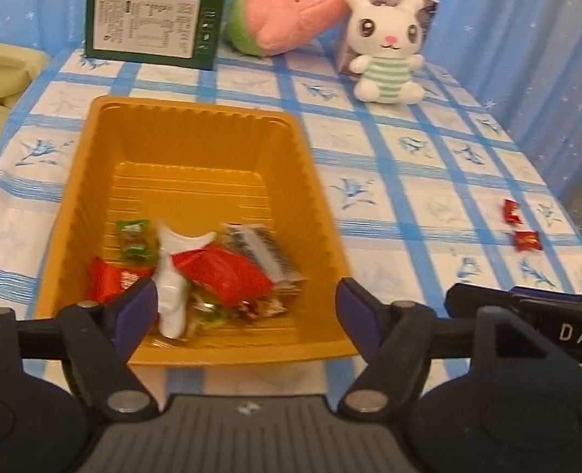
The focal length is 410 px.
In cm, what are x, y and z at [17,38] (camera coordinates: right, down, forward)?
(-81.9, -58.1, 91.3)

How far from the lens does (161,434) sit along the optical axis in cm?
5.5

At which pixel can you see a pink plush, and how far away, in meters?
[285, 13], 0.575 meters

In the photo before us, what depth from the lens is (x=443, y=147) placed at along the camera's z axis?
593mm

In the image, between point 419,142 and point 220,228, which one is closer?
point 220,228

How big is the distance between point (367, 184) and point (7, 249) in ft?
1.30

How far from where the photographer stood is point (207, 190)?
1.332 ft

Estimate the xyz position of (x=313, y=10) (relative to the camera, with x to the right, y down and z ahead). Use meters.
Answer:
(0.044, -0.370, 0.599)

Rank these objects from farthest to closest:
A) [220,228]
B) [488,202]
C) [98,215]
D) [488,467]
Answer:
[488,202] > [220,228] > [98,215] > [488,467]

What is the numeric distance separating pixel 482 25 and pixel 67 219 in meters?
0.95

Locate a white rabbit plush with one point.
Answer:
(386, 52)

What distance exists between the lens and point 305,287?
33.1 centimetres

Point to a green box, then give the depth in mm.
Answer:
(155, 11), 486 mm

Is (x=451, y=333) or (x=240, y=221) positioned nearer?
(x=451, y=333)

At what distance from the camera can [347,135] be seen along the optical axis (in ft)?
1.78

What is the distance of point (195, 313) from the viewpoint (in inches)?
11.89

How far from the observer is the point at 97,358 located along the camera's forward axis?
0.239 ft

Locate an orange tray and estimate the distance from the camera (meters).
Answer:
(198, 147), 0.410 meters

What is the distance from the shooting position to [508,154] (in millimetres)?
647

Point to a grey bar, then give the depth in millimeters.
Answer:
(265, 253), 334 millimeters

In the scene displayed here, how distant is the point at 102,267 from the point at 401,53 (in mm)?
527

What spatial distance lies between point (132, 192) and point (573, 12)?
3.284 ft

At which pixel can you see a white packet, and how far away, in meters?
(171,278), 0.297 meters
